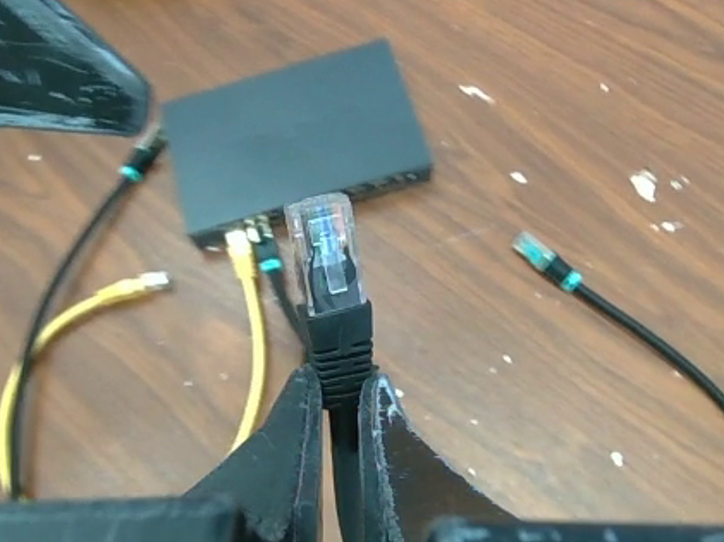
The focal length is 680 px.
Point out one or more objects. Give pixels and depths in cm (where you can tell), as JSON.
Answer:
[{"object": "switch ports", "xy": [386, 188], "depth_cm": 43.5}, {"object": "clear-tipped plug", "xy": [324, 248]}]

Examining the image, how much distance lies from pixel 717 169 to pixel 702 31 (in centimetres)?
10.6

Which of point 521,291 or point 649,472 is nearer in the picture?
point 649,472

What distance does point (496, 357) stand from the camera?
0.403 m

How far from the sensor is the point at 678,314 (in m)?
0.405

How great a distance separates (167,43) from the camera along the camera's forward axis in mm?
499

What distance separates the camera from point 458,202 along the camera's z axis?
1.443 ft

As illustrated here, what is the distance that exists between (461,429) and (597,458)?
7.7cm

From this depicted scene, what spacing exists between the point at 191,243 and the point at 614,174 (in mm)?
277

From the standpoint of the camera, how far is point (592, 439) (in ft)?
1.257

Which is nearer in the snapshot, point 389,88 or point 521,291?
point 521,291

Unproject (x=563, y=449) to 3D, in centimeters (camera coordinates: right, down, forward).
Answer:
(11.4, 10.2, 38.2)

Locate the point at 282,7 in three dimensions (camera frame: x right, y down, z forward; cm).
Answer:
(-5.8, -19.3, 50.4)

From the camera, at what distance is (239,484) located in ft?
0.279

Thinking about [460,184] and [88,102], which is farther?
[460,184]

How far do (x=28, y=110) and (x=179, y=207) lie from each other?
319 mm

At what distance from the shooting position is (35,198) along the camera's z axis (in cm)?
46.2

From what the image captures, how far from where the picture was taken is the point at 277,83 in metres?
0.451
